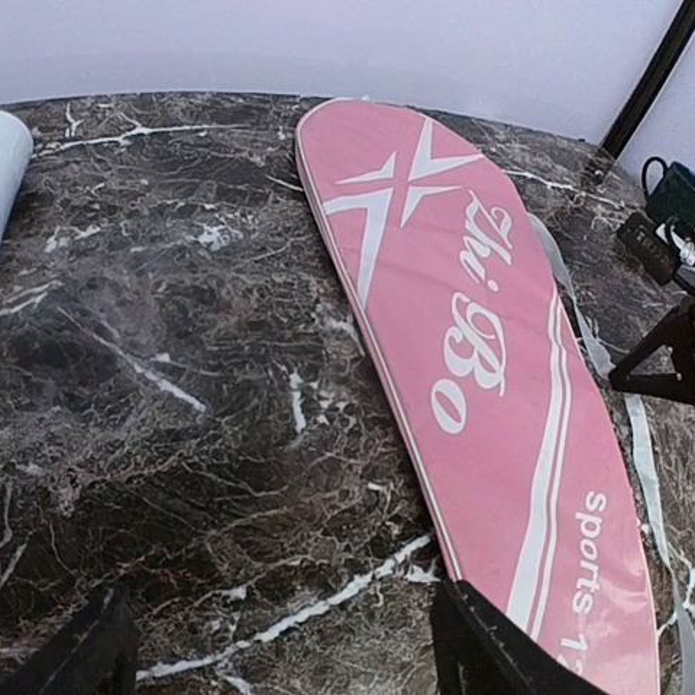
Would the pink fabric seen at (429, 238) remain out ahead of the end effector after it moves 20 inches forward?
Nope
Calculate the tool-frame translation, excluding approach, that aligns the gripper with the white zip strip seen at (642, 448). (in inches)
Right: 11.2 inches / down: 4.3 inches
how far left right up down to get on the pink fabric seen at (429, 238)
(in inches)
Right: 4.5 inches / up: 0.7 inches
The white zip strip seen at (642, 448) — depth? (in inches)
Around 12.2 inches
